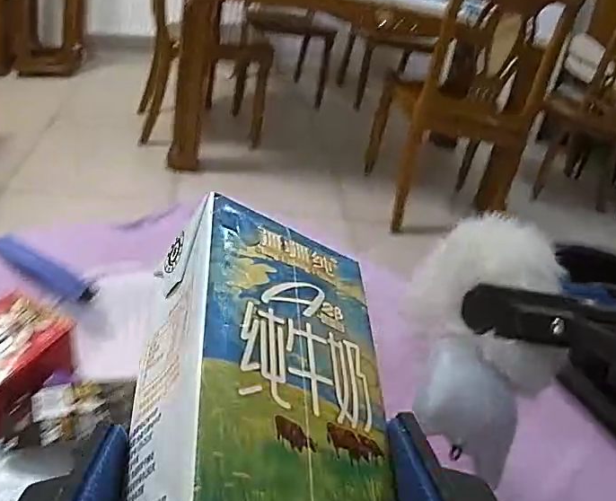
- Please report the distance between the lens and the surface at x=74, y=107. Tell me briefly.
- The surface at x=74, y=107 sits 243.7 centimetres from the camera.
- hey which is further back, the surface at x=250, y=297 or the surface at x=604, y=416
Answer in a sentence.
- Given the surface at x=250, y=297 and the surface at x=604, y=416, the farther one from the lens is the surface at x=604, y=416.
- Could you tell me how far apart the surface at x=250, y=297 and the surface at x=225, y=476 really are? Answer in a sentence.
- The 3D distance between the surface at x=250, y=297 and the surface at x=225, y=476 comes to 4.6 centimetres.
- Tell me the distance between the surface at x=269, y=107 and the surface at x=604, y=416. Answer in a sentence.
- A straight line from the surface at x=269, y=107 to the surface at x=604, y=416 would be 268.7 centimetres long.
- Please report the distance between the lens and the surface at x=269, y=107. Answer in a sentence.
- The range from the camera to the surface at x=269, y=107 is 282.7 centimetres.
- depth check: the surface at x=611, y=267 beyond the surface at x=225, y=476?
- Yes
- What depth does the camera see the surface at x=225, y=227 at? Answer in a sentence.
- From the lens, the surface at x=225, y=227 is about 13.6 centimetres away.
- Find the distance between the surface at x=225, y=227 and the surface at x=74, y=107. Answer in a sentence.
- The Euclidean distance from the surface at x=225, y=227 to the surface at x=74, y=107 measures 263.7 centimetres.
